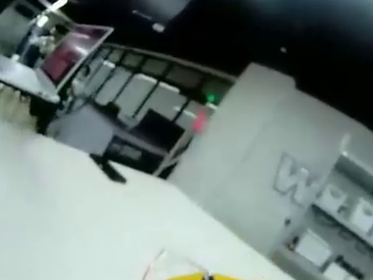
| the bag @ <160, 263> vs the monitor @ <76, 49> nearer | bag |
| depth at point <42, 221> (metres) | 0.272 |
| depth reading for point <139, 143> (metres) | 2.670 |
